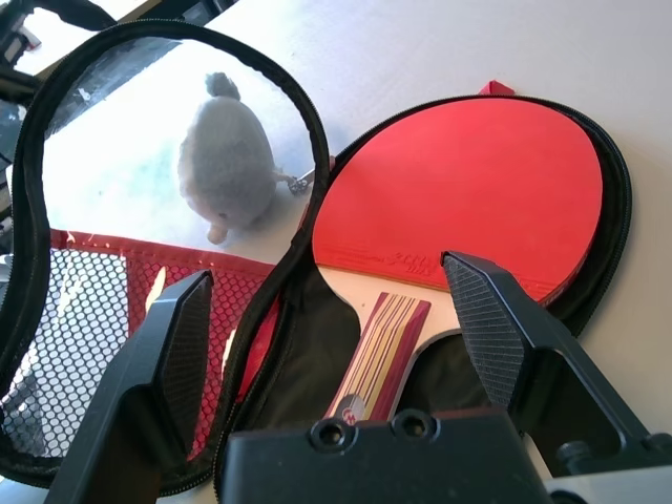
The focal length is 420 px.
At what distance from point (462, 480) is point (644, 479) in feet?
0.087

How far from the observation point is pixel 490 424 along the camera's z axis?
0.064 meters

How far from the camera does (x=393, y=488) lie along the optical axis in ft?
0.178

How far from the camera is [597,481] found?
0.057 metres

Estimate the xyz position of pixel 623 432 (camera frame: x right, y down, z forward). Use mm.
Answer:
(47, 29, 65)

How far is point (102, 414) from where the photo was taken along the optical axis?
7.8cm

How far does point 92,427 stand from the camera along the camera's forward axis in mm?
76

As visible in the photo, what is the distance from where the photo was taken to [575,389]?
76 millimetres

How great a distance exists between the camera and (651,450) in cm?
6.2

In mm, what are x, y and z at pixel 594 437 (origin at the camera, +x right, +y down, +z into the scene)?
(46, 32, 71)

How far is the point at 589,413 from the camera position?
2.86 inches

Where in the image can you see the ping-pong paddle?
(462, 193)
